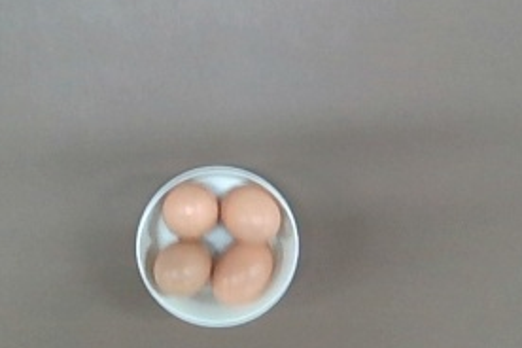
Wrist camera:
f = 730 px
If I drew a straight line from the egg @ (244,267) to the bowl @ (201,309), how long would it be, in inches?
approx 1.9 inches

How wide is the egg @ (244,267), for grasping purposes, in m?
My estimate is 0.044 metres.

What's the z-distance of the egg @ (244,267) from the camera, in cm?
Depth: 54.0 centimetres.

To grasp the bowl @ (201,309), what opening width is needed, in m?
I'd say 0.120 metres.

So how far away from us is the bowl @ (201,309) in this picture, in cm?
Looks like 55.2 centimetres.

